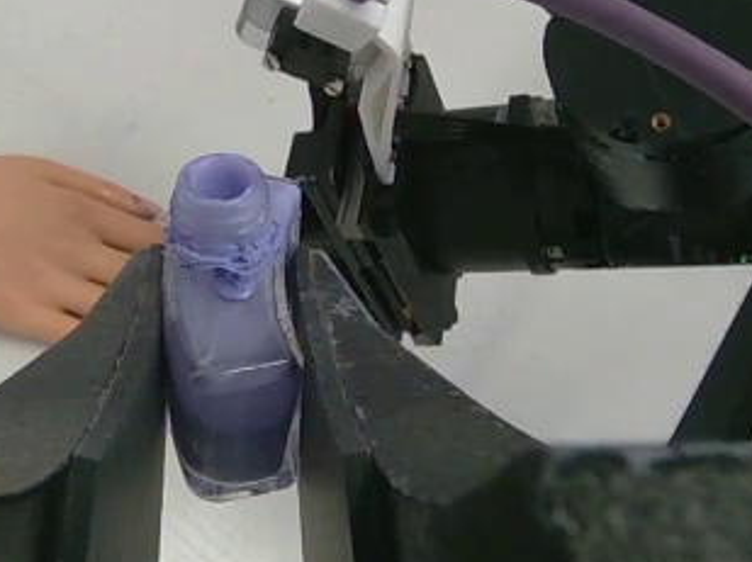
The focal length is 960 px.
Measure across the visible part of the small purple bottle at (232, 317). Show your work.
Physical size ≈ 4.7 cm
Edge pixels: (230, 154), (235, 499)
Size in pixels = √((235 − 230)² + (499 − 154)²) = 345 px
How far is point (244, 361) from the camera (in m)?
0.117
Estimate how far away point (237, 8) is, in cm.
56.3
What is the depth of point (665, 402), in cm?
45.9
